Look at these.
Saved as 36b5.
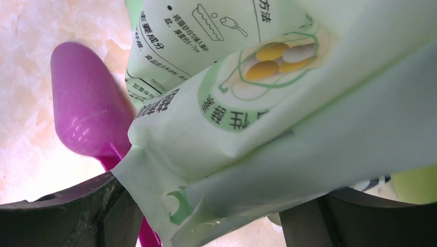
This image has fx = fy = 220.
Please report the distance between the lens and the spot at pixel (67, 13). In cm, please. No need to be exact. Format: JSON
{"answer_cm": 22}
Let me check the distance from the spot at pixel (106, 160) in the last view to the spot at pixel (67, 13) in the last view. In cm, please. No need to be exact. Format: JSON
{"answer_cm": 15}
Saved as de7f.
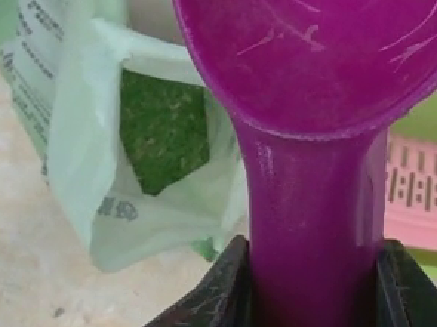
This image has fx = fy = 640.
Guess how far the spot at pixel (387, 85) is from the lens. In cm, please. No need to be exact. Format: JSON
{"answer_cm": 10}
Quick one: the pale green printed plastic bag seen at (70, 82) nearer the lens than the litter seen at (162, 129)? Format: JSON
{"answer": true}
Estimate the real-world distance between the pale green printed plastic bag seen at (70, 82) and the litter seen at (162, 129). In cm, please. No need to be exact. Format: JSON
{"answer_cm": 17}
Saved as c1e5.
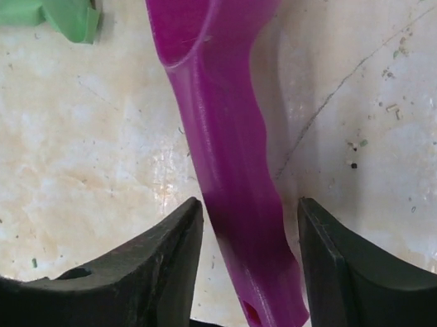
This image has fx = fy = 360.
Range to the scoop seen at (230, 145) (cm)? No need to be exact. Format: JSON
{"answer_cm": 13}
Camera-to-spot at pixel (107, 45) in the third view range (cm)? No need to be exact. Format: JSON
{"answer_cm": 17}
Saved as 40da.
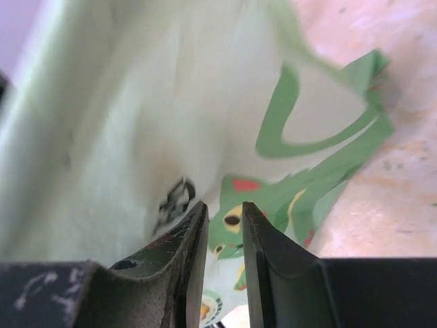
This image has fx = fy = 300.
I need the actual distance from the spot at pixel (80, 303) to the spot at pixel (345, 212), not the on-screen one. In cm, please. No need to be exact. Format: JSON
{"answer_cm": 26}
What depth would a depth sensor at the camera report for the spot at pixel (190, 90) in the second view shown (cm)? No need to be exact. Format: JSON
{"answer_cm": 49}
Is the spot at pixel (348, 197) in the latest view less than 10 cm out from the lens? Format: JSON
{"answer": false}
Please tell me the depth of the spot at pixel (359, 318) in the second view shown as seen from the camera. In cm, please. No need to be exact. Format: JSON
{"answer_cm": 12}
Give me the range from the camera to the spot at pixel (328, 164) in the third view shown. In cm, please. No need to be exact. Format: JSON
{"answer_cm": 14}
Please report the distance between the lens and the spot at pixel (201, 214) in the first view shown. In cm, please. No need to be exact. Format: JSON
{"answer_cm": 9}
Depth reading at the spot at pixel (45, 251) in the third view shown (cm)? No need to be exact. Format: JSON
{"answer_cm": 21}
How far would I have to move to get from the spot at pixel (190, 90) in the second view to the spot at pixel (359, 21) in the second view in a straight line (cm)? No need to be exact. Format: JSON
{"answer_cm": 40}
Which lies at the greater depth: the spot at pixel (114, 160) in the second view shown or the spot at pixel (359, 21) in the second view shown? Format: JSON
{"answer": "spot at pixel (114, 160) in the second view shown"}
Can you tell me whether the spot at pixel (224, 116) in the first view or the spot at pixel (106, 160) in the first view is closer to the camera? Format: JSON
{"answer": "spot at pixel (224, 116) in the first view"}
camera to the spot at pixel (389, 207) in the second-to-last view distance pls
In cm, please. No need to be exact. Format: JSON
{"answer_cm": 14}
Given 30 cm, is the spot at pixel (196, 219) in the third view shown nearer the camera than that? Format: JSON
{"answer": true}
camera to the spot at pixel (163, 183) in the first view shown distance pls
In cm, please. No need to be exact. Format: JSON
{"answer_cm": 10}
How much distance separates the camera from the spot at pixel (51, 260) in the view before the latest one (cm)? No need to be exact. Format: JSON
{"answer_cm": 21}
